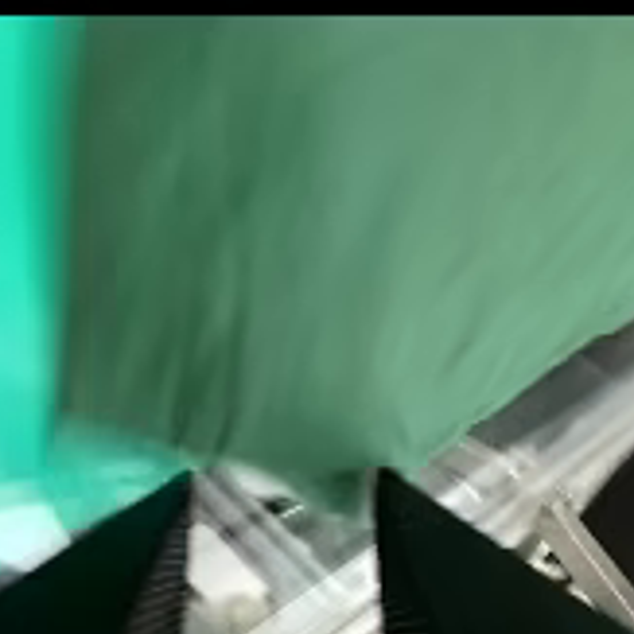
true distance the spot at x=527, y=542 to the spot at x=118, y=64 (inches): 19.5
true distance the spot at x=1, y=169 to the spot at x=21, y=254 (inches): 0.7
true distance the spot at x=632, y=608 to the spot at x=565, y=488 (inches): 4.0
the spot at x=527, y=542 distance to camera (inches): 22.5
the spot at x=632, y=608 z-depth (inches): 20.4
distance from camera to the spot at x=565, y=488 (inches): 23.8
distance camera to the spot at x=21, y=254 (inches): 5.7
